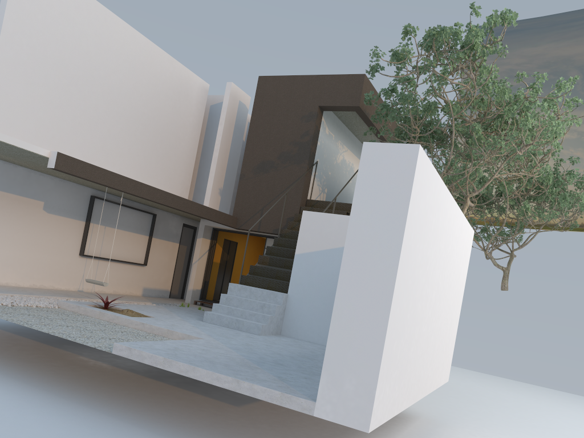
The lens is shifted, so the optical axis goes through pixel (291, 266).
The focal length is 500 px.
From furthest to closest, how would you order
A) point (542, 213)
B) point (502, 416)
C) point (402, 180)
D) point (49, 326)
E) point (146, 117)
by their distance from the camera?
point (542, 213)
point (146, 117)
point (502, 416)
point (49, 326)
point (402, 180)

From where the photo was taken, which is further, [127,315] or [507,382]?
[507,382]

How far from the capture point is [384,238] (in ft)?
13.5

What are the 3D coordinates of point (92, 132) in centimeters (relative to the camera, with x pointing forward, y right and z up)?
(1038, -411, 276)

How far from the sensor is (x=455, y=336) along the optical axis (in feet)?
25.4

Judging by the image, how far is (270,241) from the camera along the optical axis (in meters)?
12.5

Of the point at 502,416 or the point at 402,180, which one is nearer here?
the point at 402,180

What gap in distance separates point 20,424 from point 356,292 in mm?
3249

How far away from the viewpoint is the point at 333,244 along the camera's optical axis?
8650 mm

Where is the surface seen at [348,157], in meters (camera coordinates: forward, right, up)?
(13.58, 1.53, 2.95)

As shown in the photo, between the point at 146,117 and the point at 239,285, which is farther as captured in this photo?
the point at 146,117

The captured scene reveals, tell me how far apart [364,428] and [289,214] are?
311 inches

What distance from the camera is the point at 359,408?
4.06m

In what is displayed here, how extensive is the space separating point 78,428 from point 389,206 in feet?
11.5

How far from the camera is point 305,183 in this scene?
1148 cm

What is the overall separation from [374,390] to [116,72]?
373 inches

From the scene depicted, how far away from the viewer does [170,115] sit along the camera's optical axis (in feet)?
40.5

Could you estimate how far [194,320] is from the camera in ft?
28.2

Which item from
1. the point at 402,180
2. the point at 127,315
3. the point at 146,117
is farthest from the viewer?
the point at 146,117

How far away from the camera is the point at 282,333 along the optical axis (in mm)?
8888

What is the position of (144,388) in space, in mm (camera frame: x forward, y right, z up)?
(6545, -1924, -1587)

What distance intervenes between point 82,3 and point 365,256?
8.81m

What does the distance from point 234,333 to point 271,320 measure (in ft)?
2.87
